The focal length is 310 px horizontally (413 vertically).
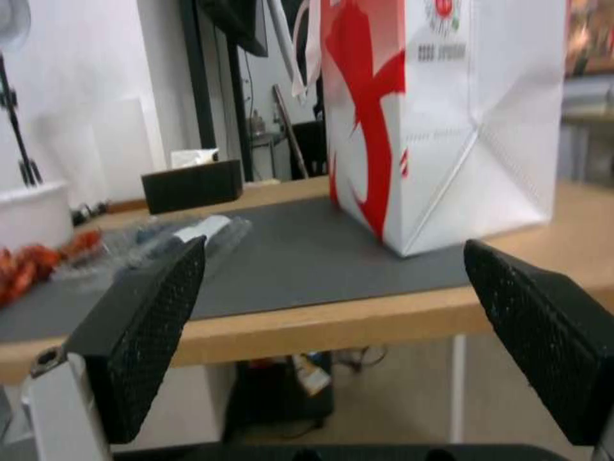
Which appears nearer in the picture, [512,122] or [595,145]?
[512,122]

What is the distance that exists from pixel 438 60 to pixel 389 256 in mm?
155

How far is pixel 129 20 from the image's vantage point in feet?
2.71

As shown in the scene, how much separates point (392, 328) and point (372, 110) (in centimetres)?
18.1

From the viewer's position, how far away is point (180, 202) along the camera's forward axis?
30.45 inches

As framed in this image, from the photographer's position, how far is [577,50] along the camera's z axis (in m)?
1.08

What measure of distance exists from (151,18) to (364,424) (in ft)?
4.13

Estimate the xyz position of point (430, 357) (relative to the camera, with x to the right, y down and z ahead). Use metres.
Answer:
(0.589, 0.435, 1.464)

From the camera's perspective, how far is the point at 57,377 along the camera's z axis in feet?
0.20

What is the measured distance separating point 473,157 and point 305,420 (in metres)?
1.13

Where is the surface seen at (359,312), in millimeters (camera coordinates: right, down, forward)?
(44, 48, 257)

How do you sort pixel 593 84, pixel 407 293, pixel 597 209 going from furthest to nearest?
pixel 593 84
pixel 597 209
pixel 407 293

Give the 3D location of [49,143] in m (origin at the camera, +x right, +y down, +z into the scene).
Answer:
(-0.769, -0.209, 0.920)

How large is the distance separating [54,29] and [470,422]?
1.63m

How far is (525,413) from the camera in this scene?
1.13 metres

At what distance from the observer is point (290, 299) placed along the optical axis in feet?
0.97

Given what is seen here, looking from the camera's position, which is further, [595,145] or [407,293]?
[595,145]

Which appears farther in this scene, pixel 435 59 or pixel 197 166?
pixel 197 166

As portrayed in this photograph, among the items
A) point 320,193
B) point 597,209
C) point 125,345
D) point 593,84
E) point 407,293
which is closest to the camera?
point 125,345

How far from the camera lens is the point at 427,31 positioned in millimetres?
288

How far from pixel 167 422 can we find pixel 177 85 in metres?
0.91

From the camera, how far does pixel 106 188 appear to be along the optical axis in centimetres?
92.2

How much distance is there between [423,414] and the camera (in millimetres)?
1203
